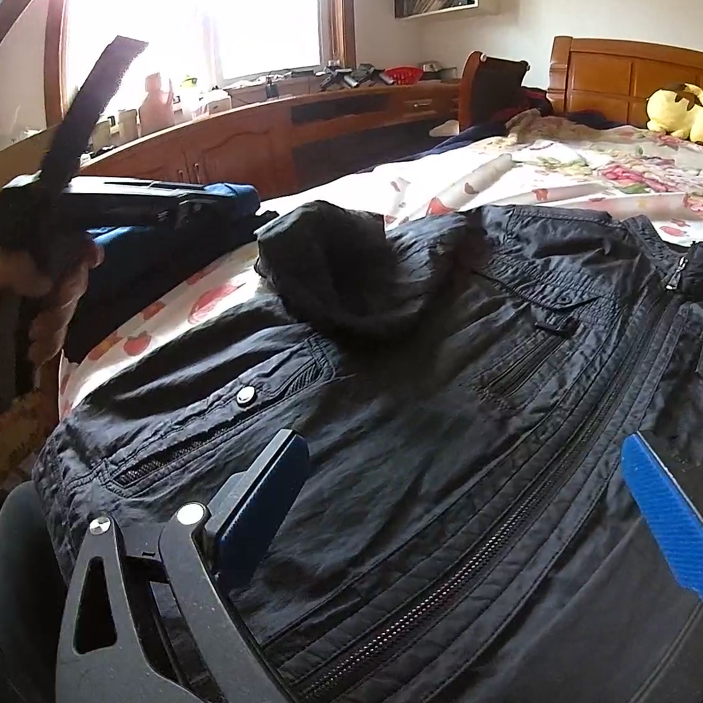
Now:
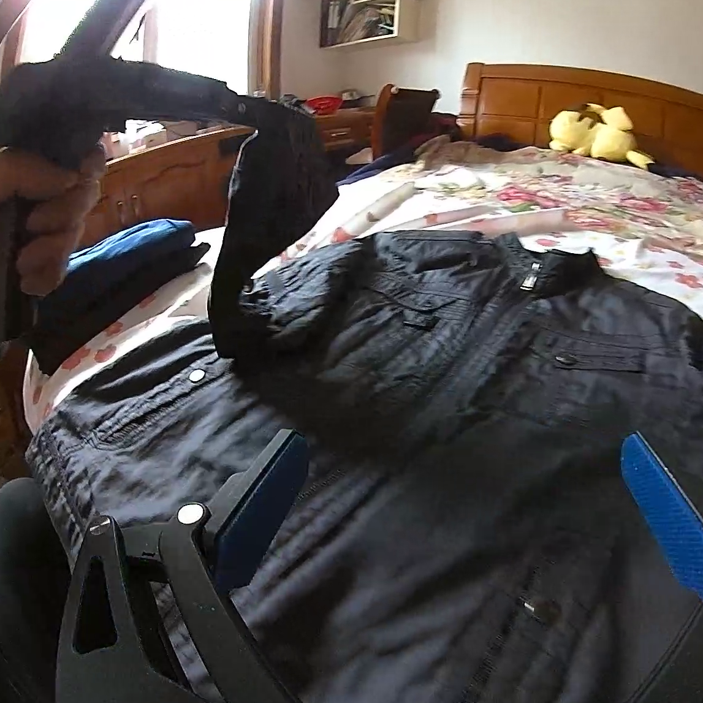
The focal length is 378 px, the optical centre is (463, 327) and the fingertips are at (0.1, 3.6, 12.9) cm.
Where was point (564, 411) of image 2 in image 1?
out of view
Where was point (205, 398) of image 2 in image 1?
[257, 432]
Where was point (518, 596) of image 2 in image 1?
out of view
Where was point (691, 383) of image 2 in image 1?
out of view
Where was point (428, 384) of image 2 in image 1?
[578, 420]
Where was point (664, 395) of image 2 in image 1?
out of view
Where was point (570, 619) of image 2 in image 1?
out of view
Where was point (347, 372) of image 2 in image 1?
[466, 398]
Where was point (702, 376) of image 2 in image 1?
out of view
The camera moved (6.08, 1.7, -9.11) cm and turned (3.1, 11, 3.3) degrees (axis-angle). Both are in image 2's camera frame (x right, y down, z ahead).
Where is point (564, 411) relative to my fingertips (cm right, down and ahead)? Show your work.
Same point in image 1: out of view, so can't triangulate
Depth by eye ≈ 27.9 cm
Right of the camera ≈ 7.8 cm
Down from the camera ≈ 6.5 cm
From the fingertips = (right, down, depth) - fingertips = (7.8, 6.5, 27.9) - (0.1, 3.6, 12.9) = (7.7, 2.9, 15.0) cm
Between the fingers? no
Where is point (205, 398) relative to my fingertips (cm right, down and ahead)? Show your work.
Same point in image 1: (257, 432)
Lens distortion: noticeable, but triangulation still works here
With the camera's turn undone = (257, 432) rotated by (-3.1, -11, -3.3) degrees = (154, 487)
Shift in y = 487 - 398 = 89 px
Pixels from centre = 487 - 327 = 160 px
Depth = (focal length · move down - pixels from centre · move ahead) / shift = (378 · 1.7 - 160 · (-9.11)) / 89 = (642.6 - (-1457.6)) / 89 = 2100.2 / 89 = 23.6 cm
Right of the camera ≈ -19.7 cm
Down from the camera ≈ 5.4 cm
From the fingertips = (right, down, depth) - fingertips = (-19.7, 5.4, 23.6) - (0.1, 3.6, 12.9) = (-19.8, 1.8, 10.7) cm
Between the fingers? no
